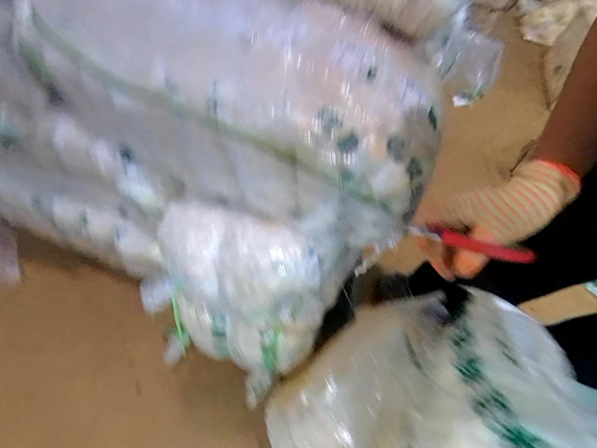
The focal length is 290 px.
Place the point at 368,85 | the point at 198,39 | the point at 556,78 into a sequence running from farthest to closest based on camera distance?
the point at 556,78 > the point at 198,39 > the point at 368,85

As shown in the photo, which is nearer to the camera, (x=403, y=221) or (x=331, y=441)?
(x=403, y=221)

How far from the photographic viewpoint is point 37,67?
0.448 metres

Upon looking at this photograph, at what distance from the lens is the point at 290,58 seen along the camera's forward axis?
33.8cm

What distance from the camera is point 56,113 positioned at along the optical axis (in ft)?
1.695

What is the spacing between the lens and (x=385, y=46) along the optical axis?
0.393m

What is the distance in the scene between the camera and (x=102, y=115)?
1.681 feet

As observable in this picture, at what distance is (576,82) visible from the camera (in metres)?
0.297

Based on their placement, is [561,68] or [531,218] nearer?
[531,218]

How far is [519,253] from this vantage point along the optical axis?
27.8cm

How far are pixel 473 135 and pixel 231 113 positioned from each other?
190.4 centimetres

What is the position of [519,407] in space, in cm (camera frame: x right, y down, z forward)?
(16.3, 13.5, 21.8)

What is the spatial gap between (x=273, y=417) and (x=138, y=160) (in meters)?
0.498

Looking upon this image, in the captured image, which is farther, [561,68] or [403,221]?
[561,68]

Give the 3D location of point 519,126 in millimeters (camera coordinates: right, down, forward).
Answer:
(1302, -576, 1735)

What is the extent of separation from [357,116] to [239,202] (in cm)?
19.8

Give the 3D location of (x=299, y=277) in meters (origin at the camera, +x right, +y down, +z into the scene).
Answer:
(0.001, 0.074, 0.410)

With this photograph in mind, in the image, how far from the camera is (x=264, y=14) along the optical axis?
0.400m

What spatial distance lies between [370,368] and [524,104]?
78.50 inches

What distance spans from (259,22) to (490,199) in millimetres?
353

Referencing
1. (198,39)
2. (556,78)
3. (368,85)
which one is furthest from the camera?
(556,78)

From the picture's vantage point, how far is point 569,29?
164.2 cm

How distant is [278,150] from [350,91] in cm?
10.4
